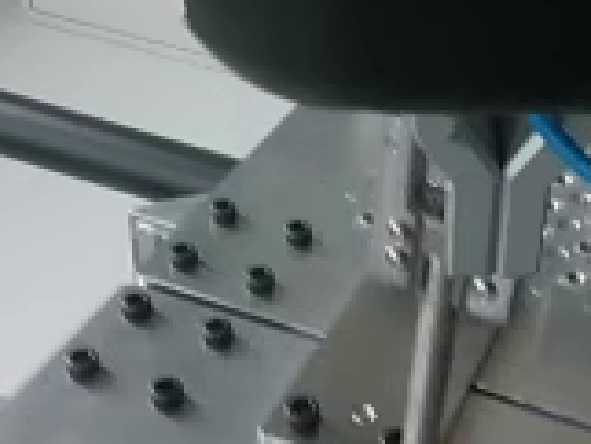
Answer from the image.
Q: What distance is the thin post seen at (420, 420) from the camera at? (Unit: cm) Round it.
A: 25cm
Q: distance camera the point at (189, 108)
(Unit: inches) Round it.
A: 71in
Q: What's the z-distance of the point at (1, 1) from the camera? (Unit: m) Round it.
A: 2.06m
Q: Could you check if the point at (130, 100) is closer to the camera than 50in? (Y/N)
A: N
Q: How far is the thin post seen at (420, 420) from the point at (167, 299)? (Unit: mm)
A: 155mm
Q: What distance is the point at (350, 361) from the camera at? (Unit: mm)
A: 354mm
